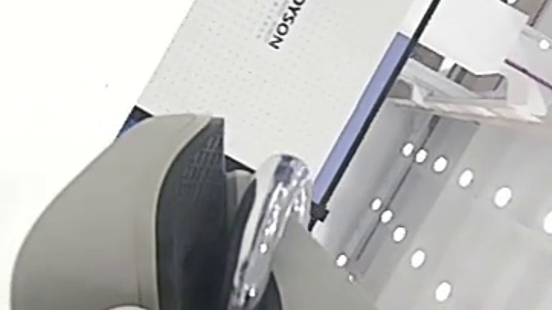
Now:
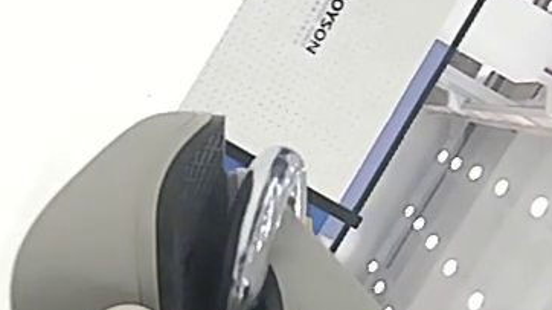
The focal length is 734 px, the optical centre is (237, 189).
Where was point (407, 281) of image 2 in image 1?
[376, 273]
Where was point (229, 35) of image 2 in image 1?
[192, 32]
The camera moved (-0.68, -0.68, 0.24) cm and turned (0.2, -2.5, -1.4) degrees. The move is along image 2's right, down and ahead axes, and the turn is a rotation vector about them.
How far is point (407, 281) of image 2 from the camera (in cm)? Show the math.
Same point in image 1: (376, 273)
Lens distortion: small
Without the rotation = (376, 273) rotated by (-0.2, 2.5, 1.4) degrees = (407, 280)
Shift in y = 280 - 281 = -1 px, too small to triangulate
Estimated depth ≈ 1027.3 cm
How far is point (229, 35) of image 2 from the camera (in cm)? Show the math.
Same point in image 1: (192, 32)
Lens distortion: small
Without the rotation = (192, 32) rotated by (-0.2, 2.5, 1.4) degrees = (228, 34)
Shift in x = 228 - 229 = -1 px, too small to triangulate
Estimated depth ≈ 337.4 cm
